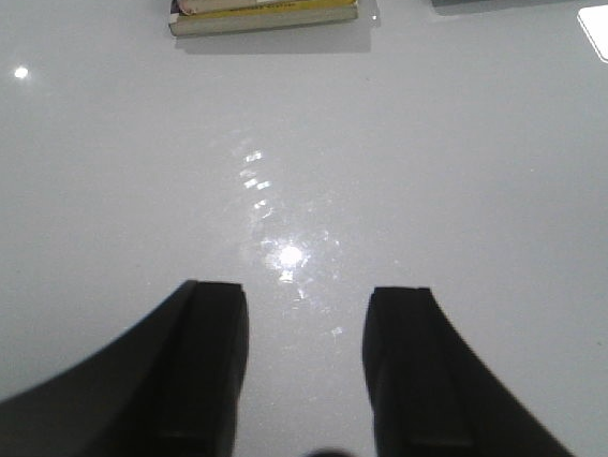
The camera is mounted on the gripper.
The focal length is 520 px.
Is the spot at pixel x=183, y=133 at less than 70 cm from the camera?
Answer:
Yes.
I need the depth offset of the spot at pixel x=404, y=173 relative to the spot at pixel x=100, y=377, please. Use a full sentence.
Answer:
Measured from the camera, the spot at pixel x=404, y=173 sits behind the spot at pixel x=100, y=377 by 26.0 cm.
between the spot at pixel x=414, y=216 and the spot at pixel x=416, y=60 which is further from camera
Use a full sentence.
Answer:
Between the spot at pixel x=414, y=216 and the spot at pixel x=416, y=60, the one lying at greater depth is the spot at pixel x=416, y=60.
